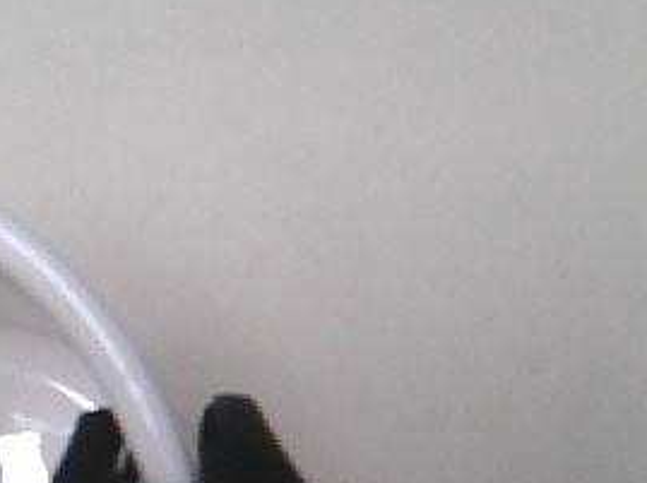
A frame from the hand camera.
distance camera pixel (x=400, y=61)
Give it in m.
Around 0.243 m
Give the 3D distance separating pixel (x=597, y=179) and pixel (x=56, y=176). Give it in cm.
Around 10.7 cm
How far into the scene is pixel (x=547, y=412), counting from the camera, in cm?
Around 23.3 cm
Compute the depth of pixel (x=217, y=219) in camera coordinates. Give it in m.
Around 0.229 m
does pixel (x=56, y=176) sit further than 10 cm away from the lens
Yes
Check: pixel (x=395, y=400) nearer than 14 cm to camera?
No
